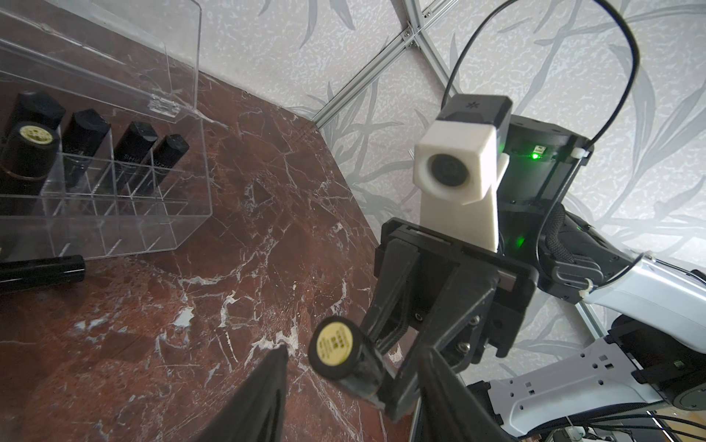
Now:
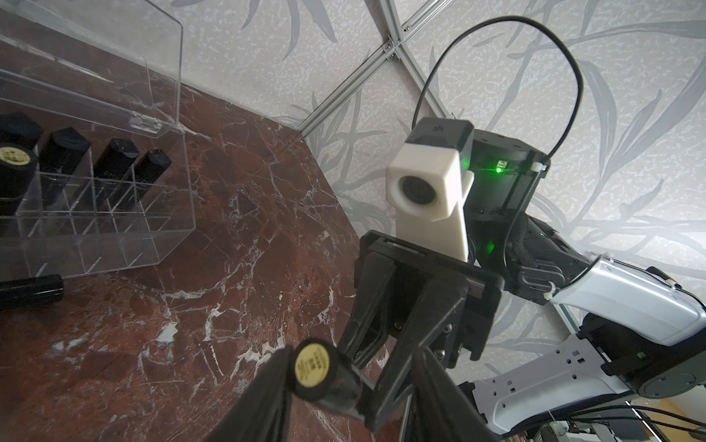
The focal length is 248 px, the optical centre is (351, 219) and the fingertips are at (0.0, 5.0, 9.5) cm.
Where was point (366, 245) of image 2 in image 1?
[388, 231]
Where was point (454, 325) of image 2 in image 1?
[481, 317]
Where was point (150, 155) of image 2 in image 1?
[169, 140]
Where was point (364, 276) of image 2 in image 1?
[386, 262]
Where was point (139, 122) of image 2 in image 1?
[158, 106]
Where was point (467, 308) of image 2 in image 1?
[496, 301]
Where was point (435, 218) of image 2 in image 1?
[467, 202]
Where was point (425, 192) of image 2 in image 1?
[456, 173]
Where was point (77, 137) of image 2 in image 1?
[98, 119]
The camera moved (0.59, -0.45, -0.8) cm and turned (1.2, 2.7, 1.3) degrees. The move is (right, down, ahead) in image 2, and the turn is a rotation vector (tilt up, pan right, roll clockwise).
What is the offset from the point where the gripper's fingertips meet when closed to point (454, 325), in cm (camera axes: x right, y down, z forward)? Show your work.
In image 1: (481, 317)
Lens distortion: small
Corrected for the turn = (481, 317) rotated by (-1.2, -2.7, -1.3) degrees = (470, 318)
Shift in x = 470 - 454 = 16 px
Pixels from centre = 470 - 351 = 119 px
Depth = (focal length × move right - pixels from centre × move ahead) / shift = (248 × 0.59 - 119 × (-0.8)) / 16 = (146.32 - (-95.2)) / 16 = 241.52 / 16 = 15.1 cm
Right of the camera ≈ 6.3 cm
Down from the camera ≈ 6.0 cm
From the fingertips = (right, down, depth) - fingertips = (6.3, 6.0, 15.1) - (0.0, 5.0, 9.5) = (6.3, 1.0, 5.6) cm
Between the fingers? no
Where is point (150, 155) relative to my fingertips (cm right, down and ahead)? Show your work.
In image 1: (169, 140)
Lens distortion: small
Corrected for the turn = (169, 140) rotated by (-1.2, -2.7, -1.3) degrees = (150, 147)
Shift in y = 147 - 155 = -8 px, too small to triangulate
Depth by eye ≈ 23.3 cm
Right of the camera ≈ -18.9 cm
Down from the camera ≈ -5.6 cm
From the fingertips = (right, down, depth) - fingertips = (-18.9, -5.6, 23.3) - (0.0, 5.0, 9.5) = (-18.9, -10.6, 13.8) cm
Between the fingers? no
